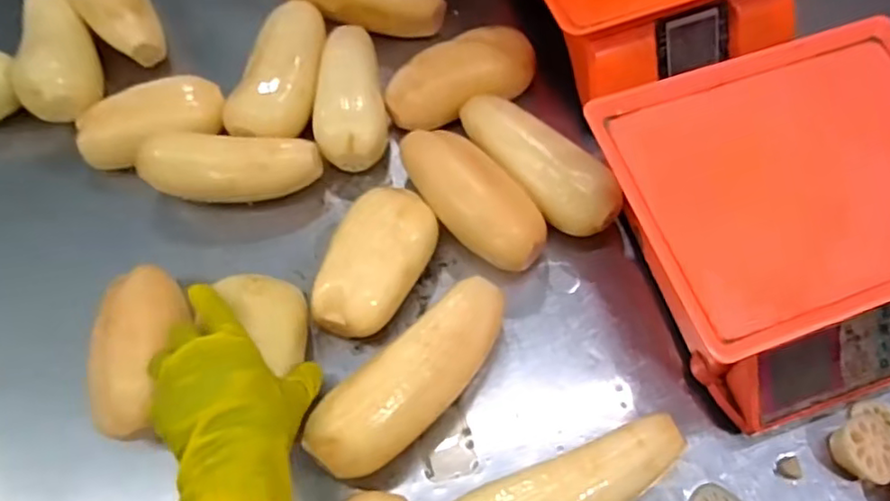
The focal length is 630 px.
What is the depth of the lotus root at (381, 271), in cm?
55.3
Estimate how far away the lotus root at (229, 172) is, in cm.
59.1
